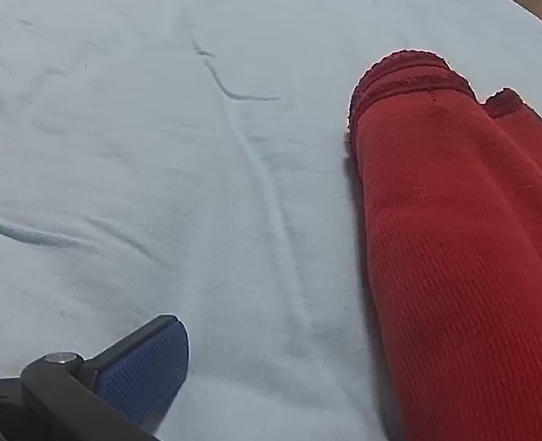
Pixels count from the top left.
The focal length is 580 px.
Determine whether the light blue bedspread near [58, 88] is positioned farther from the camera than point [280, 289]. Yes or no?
Yes.
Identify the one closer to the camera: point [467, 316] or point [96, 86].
Point [467, 316].
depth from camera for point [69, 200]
Close to 0.18m.
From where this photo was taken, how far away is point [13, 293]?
The camera is 0.14m from point [13, 293].
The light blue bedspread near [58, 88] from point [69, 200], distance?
Best guess: 0.09m.
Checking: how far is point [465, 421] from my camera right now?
Approximately 0.12m.
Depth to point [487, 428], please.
Its depth is about 0.11m.
